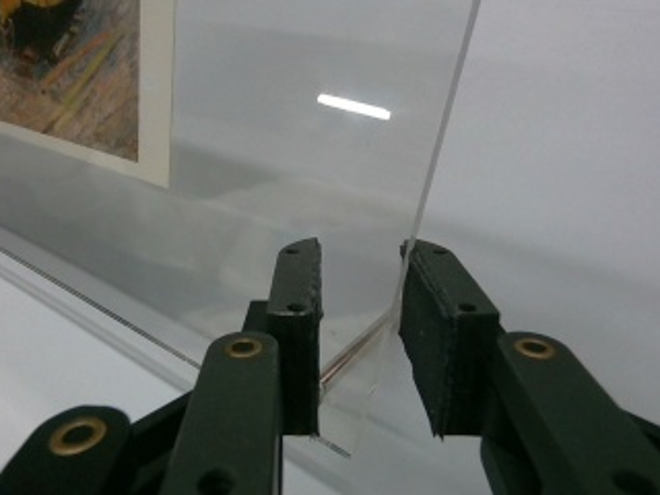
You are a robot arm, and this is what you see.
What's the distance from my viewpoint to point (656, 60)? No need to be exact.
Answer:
approx. 0.25 metres
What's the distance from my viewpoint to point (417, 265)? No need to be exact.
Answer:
approx. 0.09 metres
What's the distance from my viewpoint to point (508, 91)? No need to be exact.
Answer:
approx. 0.25 metres
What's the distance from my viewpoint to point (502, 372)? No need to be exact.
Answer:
approx. 0.07 metres
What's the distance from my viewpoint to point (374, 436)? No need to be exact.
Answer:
approx. 0.14 metres
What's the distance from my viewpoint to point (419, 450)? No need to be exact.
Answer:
approx. 0.14 metres
